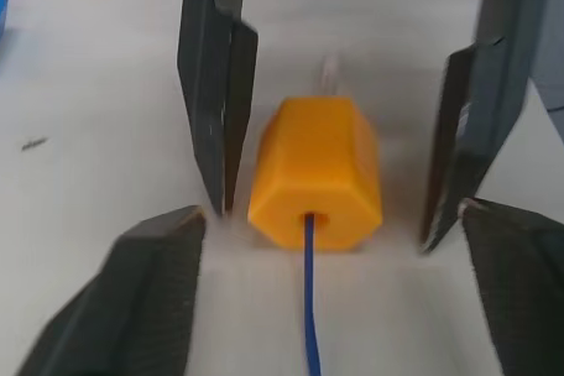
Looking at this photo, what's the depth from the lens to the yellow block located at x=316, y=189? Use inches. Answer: 4.2
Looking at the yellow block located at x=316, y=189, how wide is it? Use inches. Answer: 1.2
